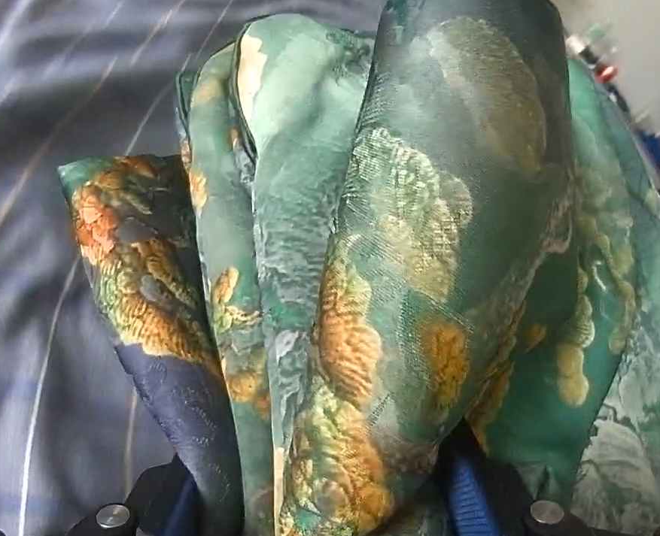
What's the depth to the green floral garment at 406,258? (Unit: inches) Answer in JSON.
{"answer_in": 2.7}
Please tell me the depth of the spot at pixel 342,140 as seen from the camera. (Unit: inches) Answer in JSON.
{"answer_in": 4.2}
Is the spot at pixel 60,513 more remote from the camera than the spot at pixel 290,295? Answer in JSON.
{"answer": true}
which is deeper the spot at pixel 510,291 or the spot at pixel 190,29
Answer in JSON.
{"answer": "spot at pixel 190,29"}
